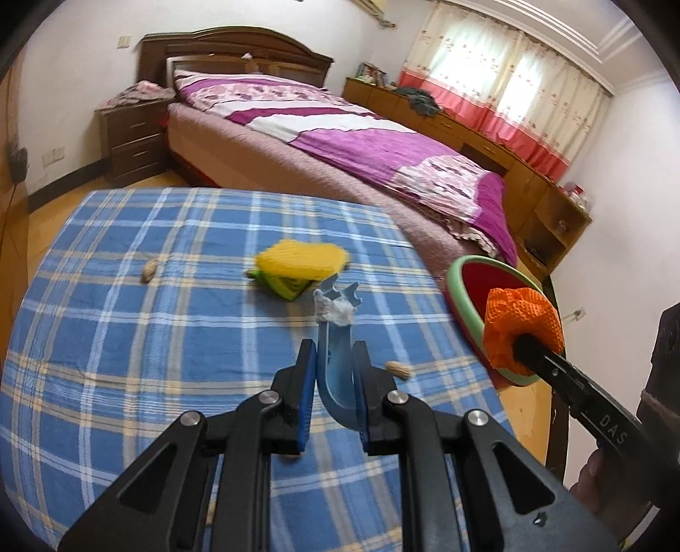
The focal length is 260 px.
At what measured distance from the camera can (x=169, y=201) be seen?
1.036ft

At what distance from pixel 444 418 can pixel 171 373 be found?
0.20 m

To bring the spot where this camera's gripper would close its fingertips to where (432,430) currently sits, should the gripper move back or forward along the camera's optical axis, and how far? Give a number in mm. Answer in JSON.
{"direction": "back", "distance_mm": 69}

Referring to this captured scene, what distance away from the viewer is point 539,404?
930 millimetres

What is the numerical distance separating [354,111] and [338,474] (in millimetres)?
2249

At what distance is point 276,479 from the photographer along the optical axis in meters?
0.14

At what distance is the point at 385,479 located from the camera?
164 mm

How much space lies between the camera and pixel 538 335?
0.13 metres

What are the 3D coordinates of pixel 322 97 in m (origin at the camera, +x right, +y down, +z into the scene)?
(-0.127, -1.596, 1.859)

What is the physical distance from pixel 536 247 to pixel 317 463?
2820mm

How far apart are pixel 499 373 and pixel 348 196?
66.4 centimetres

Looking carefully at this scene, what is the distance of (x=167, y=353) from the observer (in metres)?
0.18

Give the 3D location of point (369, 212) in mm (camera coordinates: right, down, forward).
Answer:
(59, -125, 465)

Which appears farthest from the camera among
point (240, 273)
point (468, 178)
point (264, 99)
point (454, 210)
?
point (264, 99)

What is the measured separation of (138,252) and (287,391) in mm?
276

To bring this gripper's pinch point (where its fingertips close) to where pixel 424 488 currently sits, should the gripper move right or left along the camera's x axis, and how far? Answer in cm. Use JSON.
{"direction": "right", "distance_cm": 2.0}

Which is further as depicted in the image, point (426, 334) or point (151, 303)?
point (426, 334)

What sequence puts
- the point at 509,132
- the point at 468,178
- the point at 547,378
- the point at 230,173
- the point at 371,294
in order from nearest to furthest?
the point at 547,378 → the point at 371,294 → the point at 230,173 → the point at 468,178 → the point at 509,132

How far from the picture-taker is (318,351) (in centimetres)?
11.3

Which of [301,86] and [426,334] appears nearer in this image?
[426,334]

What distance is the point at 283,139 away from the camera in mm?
904

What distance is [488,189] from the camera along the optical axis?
1088 mm

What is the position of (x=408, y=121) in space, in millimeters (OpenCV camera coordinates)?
(831, -1874, 2575)

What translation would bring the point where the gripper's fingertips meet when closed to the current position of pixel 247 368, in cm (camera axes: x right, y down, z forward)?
(-7.5, 3.9, 7.1)

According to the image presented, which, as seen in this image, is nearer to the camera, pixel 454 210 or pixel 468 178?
pixel 454 210

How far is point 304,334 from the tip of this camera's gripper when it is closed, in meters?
0.12

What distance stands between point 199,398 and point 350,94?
3.61 m
